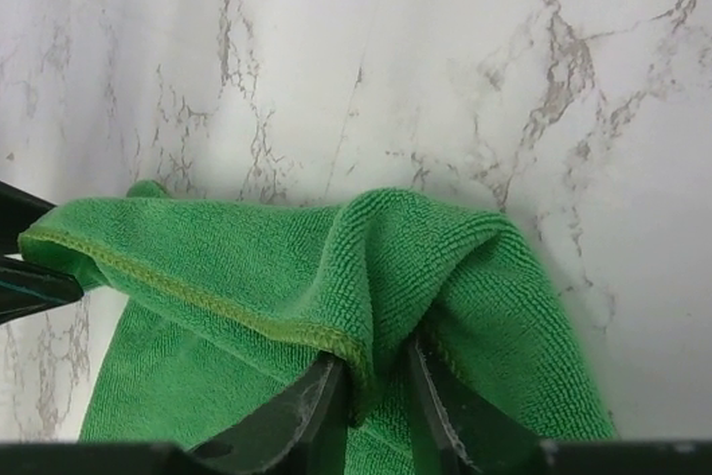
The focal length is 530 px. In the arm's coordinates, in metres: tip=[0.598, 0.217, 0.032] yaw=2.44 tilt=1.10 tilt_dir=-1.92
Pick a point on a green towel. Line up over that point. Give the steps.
Green towel: at (242, 288)
Spot straight below the gripper: (407, 348)
Error right in the picture ≈ -0.046 m
Error up in the picture ≈ 0.019 m
Picture right, in the arm's axes = (cos(yaw), sin(yaw)) = (cos(2.44), sin(2.44)) = (-0.764, 0.645)
Picture up, in the arm's axes = (-sin(yaw), cos(yaw)) = (-0.645, -0.764)
Move = error right · picture right + error up · picture up = -0.046 · (-0.764, 0.645) + 0.019 · (-0.645, -0.764) = (0.023, -0.044) m
New position = tip + move = (0.598, 0.217) + (0.023, -0.044) = (0.621, 0.173) m
Distance to move = √(0.023² + (-0.044)²) = 0.050 m
Lined up before the move (within 0.02 m)? 0.050 ≥ 0.02, so no
